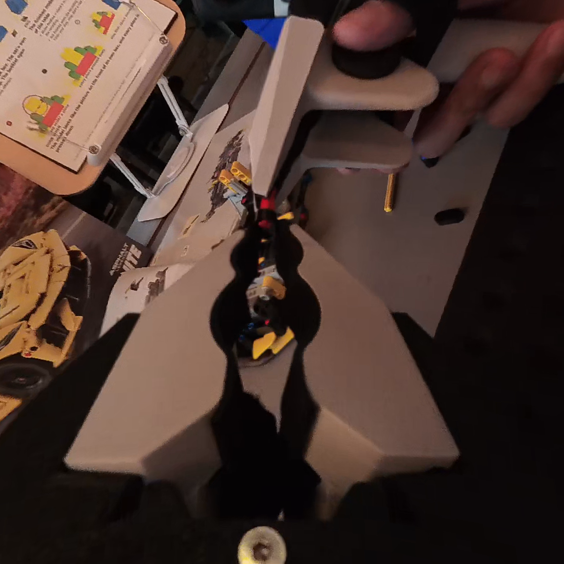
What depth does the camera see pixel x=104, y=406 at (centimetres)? 7.2cm.
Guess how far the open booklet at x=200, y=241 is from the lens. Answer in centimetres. 45.2cm.
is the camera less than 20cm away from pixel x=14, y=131 No.
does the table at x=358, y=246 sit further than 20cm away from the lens Yes.
